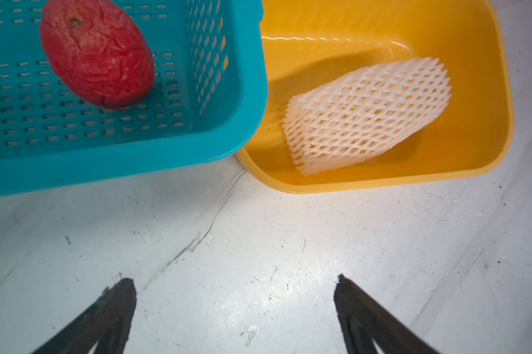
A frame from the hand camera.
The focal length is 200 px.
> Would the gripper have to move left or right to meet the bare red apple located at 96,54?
left
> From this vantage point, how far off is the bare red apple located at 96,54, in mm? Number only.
128
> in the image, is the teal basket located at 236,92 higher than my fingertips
yes
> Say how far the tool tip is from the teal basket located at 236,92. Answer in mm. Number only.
89
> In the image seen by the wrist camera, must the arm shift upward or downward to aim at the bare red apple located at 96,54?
up
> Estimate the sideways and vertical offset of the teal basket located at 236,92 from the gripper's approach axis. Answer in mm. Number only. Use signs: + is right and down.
[-1, -77]
